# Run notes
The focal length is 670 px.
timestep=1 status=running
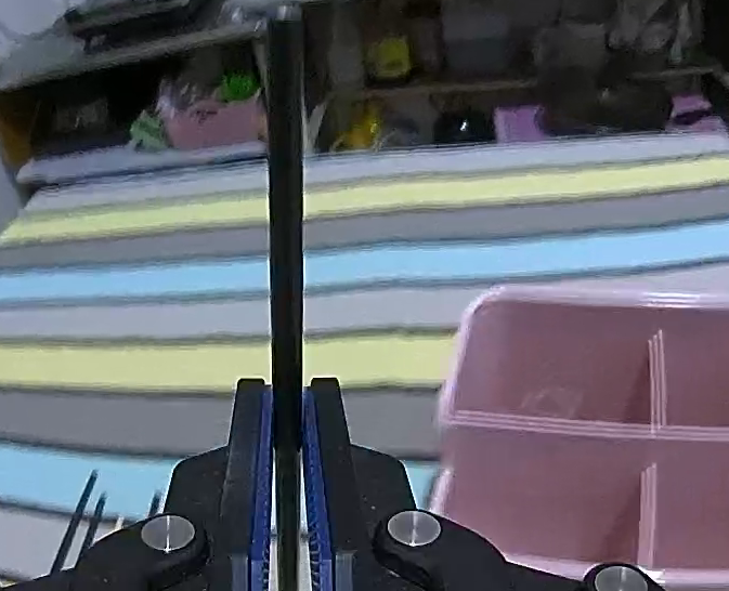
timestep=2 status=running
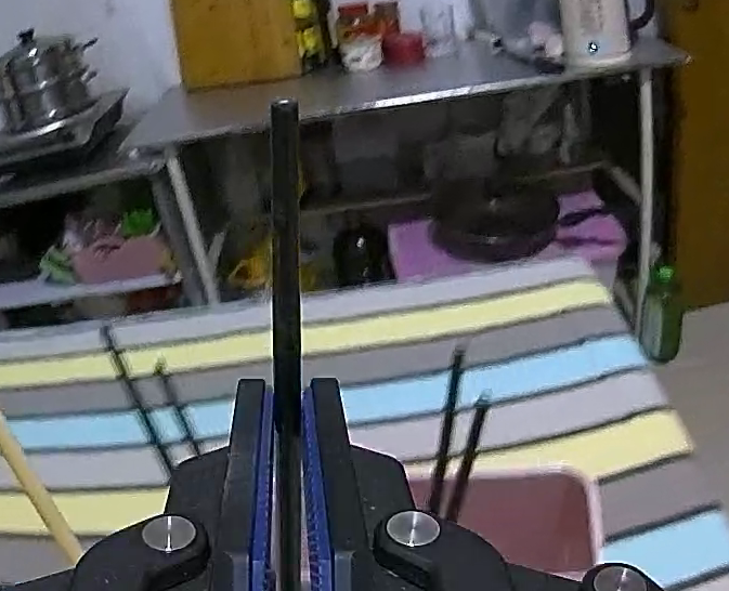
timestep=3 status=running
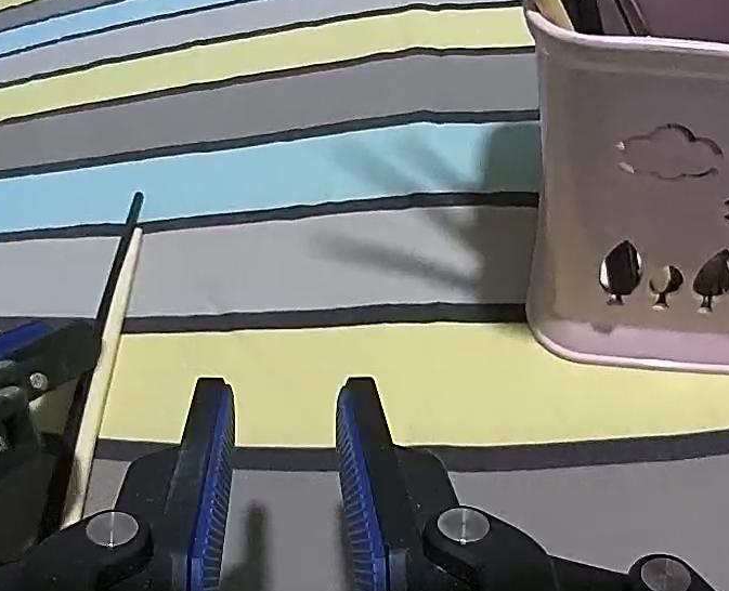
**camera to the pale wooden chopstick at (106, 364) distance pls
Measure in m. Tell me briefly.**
Approximately 0.235 meters.

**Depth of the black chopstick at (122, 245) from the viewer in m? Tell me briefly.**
Approximately 0.274 meters.

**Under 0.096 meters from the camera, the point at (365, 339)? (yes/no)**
no

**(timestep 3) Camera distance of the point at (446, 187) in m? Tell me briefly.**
I'd estimate 0.261 meters.

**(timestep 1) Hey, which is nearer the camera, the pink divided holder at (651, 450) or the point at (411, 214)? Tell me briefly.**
Should be the pink divided holder at (651, 450).

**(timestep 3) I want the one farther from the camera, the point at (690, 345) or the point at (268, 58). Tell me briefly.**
The point at (268, 58) is more distant.

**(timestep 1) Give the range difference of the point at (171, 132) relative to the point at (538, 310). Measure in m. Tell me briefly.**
Around 1.118 meters deeper.

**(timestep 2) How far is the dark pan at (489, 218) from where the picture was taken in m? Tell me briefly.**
Roughly 1.490 meters from the viewpoint.

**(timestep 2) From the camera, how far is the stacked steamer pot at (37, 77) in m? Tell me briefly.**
Depth: 1.323 meters.

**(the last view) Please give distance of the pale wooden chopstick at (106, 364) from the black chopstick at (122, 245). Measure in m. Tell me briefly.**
I'd say 0.062 meters.

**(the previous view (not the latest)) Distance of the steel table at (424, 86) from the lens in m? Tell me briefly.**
I'd estimate 1.324 meters.

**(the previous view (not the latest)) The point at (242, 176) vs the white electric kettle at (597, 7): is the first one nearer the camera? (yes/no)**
no

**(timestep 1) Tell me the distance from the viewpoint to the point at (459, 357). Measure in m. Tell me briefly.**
Estimated at 0.227 meters.

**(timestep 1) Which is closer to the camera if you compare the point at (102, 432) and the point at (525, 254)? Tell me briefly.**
It looks like the point at (102, 432) is nearer.

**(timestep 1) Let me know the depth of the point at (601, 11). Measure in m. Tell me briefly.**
Somewhere near 1.474 meters.

